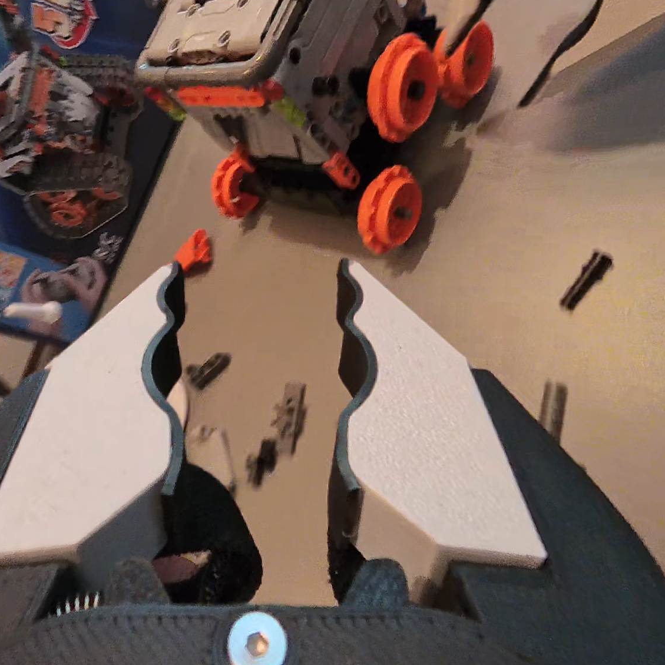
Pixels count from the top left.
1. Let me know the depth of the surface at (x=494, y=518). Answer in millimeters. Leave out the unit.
71
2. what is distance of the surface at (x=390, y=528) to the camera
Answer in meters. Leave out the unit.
0.069
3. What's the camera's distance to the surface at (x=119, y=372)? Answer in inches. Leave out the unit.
3.4
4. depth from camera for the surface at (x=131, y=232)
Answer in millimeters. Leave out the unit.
377
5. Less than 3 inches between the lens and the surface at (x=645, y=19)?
No
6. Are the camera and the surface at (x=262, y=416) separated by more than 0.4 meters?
No
